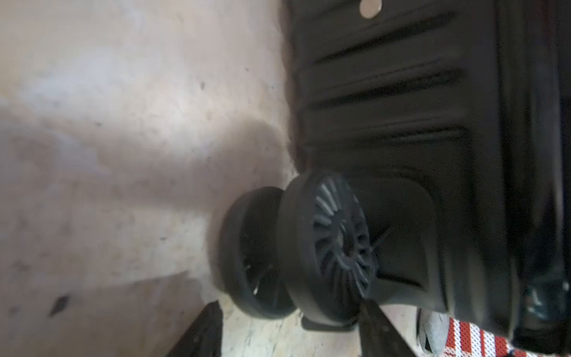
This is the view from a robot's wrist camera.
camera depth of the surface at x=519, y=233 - 9.0 centimeters
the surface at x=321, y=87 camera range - 12.8 centimeters
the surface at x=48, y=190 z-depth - 6.1 centimeters
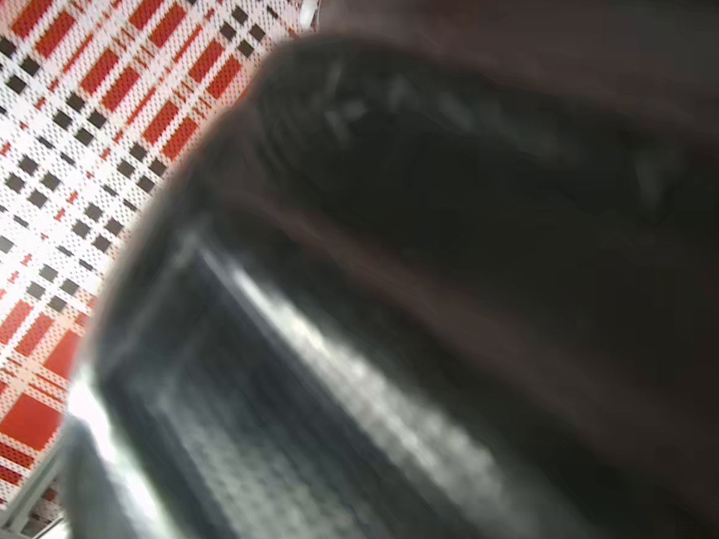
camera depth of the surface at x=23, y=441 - 65.1 centimeters
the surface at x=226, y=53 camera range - 68.2 centimeters
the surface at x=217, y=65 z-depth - 67.9 centimeters
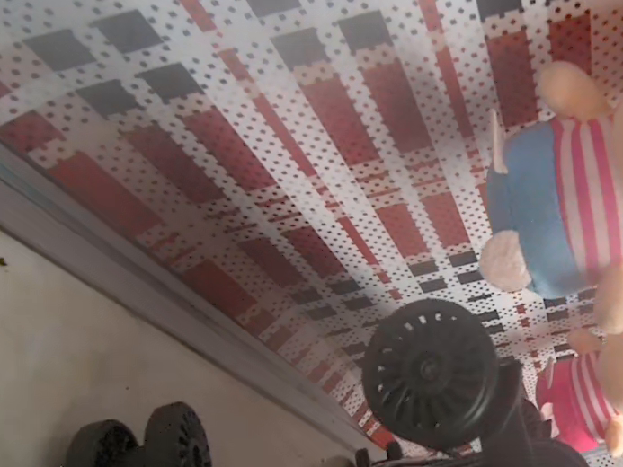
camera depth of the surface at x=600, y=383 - 50.0 centimeters
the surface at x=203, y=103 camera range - 35.5 centimeters
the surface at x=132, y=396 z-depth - 34.9 centimeters
